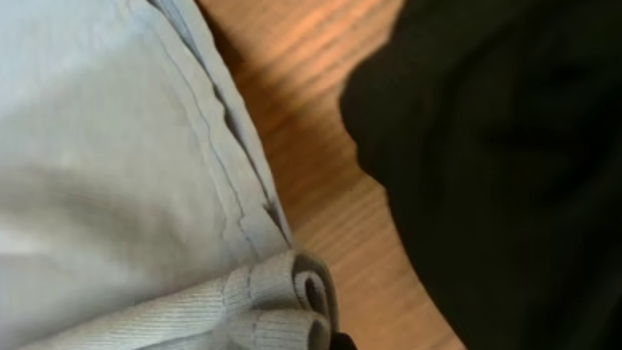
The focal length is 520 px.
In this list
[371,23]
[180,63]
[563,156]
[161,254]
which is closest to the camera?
[563,156]

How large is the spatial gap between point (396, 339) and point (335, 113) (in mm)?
117

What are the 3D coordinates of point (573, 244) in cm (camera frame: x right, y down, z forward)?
(11.1, 2.9, 21.9)

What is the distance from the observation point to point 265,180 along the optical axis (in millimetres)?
252

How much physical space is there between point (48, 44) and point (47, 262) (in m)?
0.118

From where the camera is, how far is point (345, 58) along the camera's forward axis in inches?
9.33

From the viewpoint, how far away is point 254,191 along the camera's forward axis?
0.253m

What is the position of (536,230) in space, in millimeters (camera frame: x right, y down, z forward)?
(96, 24, 222)

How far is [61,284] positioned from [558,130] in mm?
263

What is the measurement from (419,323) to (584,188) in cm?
10.1

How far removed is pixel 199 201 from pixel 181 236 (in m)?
0.022

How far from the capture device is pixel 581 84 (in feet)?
0.673

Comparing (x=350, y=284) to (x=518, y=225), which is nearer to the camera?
(x=518, y=225)

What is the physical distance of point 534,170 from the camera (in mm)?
214

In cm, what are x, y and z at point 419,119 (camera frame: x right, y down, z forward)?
(4.6, -2.3, 21.9)

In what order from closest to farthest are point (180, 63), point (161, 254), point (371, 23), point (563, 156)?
point (563, 156) < point (371, 23) < point (180, 63) < point (161, 254)

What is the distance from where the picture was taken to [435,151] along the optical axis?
0.218 meters

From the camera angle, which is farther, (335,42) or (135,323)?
(135,323)

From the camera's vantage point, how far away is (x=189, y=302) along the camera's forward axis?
0.843 ft

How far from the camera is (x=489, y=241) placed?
228 millimetres

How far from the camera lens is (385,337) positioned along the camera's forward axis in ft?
0.861

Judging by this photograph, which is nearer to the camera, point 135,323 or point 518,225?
point 518,225

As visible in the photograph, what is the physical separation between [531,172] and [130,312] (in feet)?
0.681
